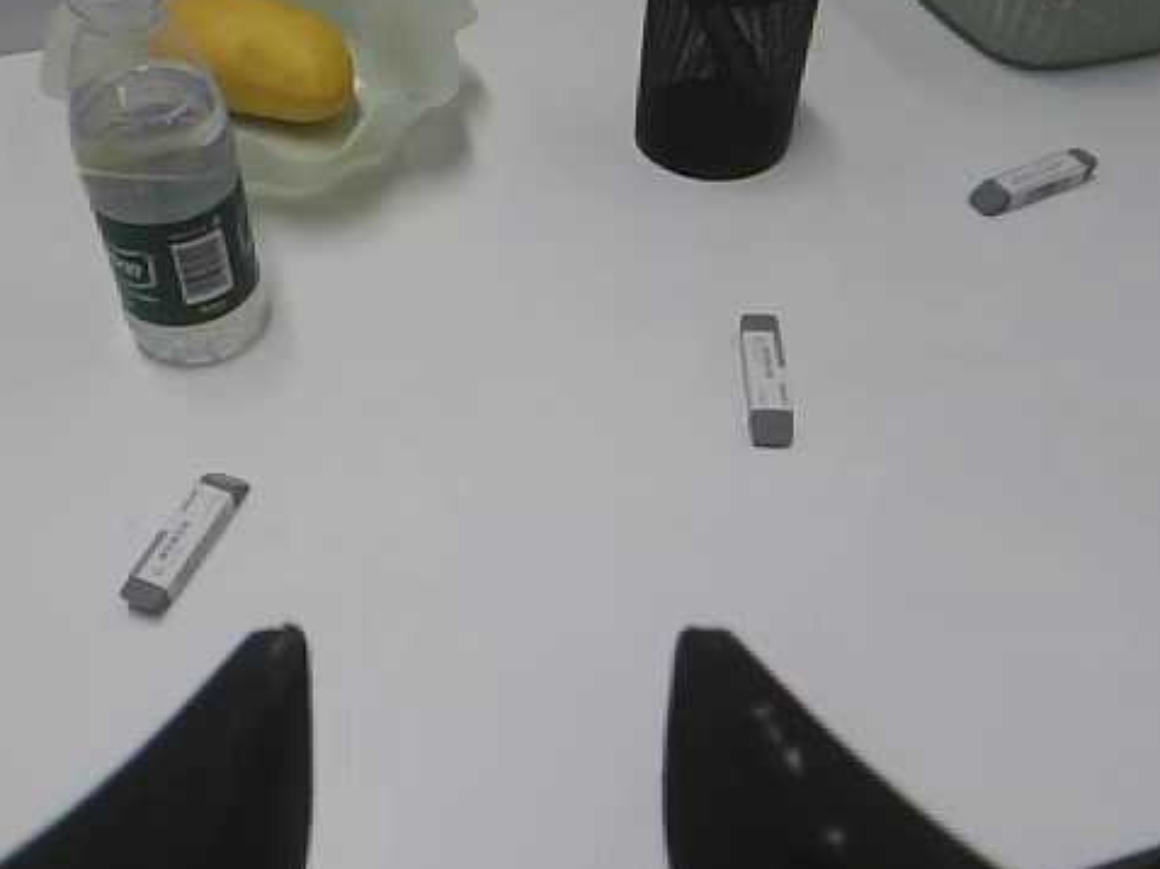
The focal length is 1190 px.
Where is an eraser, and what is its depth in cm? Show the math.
Pixel: (185, 542)
Edge pixels: (135, 610), (231, 475)
Size in the image = √((231 − 135)² + (610 − 475)²) = 166 px
Real size ≈ 6.2 cm
Distance from the camera = focal length × real size / size in the image = 1190 × 6.2 / 166 = 44.4 cm
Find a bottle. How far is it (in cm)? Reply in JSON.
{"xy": [171, 195], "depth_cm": 44.3}
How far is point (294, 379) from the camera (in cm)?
49.9
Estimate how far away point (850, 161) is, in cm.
59.4
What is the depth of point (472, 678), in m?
0.40
